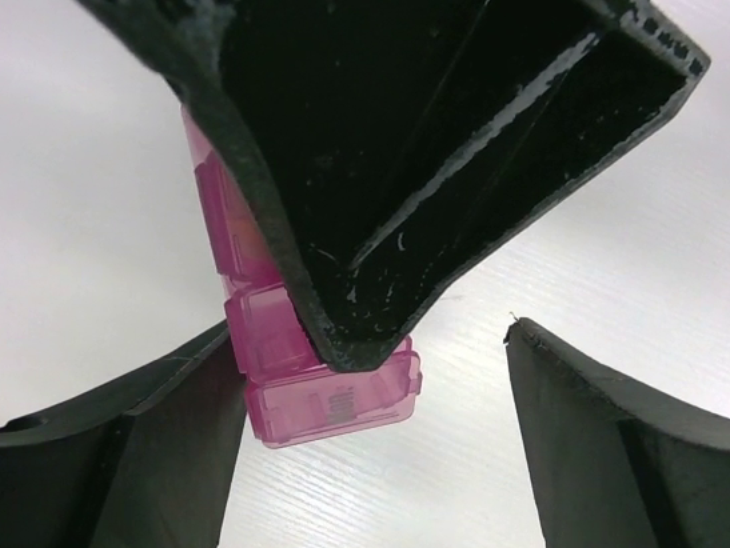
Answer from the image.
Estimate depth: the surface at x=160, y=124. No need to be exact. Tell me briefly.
Somewhere near 26 centimeters.

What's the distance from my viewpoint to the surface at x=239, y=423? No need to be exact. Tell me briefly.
Depth: 14 centimeters.

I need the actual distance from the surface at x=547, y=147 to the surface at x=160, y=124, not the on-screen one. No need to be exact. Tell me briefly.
Around 23 centimeters.

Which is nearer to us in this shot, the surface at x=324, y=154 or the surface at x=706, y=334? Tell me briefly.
The surface at x=324, y=154 is closer.

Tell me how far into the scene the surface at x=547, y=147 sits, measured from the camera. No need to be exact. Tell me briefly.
Roughly 7 centimeters from the viewpoint.

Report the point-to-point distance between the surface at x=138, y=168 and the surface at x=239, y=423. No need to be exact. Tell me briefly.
My estimate is 17 centimeters.

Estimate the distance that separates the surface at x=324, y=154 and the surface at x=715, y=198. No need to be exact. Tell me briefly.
Estimated: 27 centimeters.

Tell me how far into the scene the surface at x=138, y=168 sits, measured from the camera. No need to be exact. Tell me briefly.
The surface at x=138, y=168 sits about 26 centimeters away.

